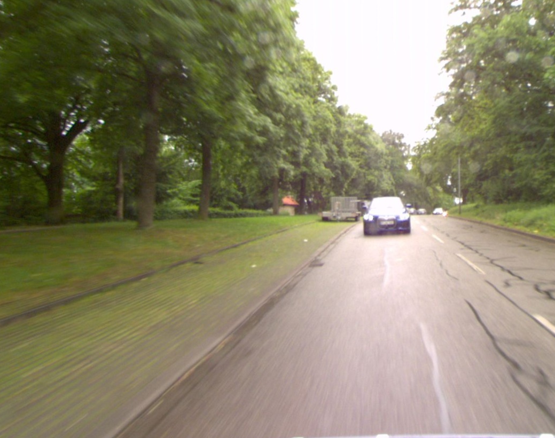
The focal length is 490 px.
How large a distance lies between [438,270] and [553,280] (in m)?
2.30

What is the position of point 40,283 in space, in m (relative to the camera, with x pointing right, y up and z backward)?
(-3.52, -0.97, -8.66)

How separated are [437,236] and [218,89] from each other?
10.5 m

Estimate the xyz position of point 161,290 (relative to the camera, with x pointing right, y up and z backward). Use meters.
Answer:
(-1.84, -1.21, -9.07)

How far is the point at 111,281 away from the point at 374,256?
6.15 meters

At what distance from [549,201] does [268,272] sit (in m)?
19.2

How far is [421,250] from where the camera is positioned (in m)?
13.0

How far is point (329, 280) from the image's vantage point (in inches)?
372

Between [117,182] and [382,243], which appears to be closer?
[382,243]

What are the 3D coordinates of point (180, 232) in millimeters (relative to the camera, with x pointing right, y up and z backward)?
(-2852, -412, -16711)

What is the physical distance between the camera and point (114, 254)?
11.8 metres

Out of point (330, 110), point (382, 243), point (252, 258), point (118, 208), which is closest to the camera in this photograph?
point (252, 258)

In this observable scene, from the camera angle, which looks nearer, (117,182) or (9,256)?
(9,256)

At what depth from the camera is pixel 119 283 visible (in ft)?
30.5

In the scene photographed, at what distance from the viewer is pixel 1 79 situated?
13.4 meters

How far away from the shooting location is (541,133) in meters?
22.8

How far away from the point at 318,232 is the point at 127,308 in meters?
14.1

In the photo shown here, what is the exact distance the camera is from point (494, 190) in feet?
114

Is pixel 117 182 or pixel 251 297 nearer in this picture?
pixel 251 297

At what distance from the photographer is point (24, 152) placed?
28.4 meters

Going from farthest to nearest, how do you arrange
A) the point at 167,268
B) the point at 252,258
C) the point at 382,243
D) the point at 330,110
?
the point at 330,110 > the point at 382,243 > the point at 252,258 > the point at 167,268

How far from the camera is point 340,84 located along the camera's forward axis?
46.1m

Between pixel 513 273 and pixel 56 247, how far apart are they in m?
9.83
